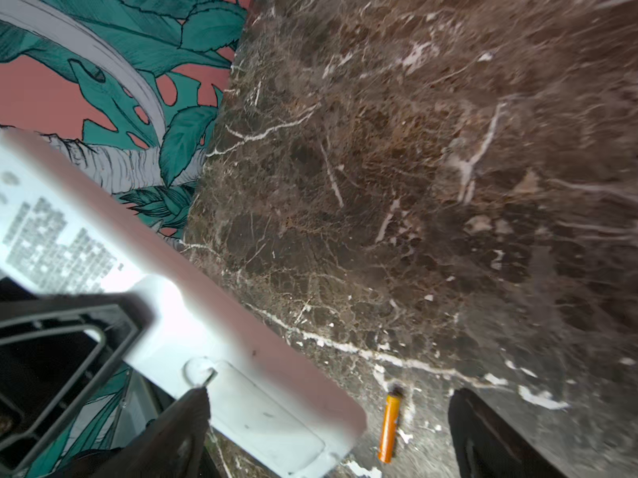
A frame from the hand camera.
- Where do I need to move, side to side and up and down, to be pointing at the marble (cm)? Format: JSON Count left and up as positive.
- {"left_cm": -9.5, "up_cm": 1.9}
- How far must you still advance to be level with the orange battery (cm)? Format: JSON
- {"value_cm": 6.6}
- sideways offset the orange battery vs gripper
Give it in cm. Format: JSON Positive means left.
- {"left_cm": -5.0}
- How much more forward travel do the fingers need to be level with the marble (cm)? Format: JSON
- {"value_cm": 12.7}
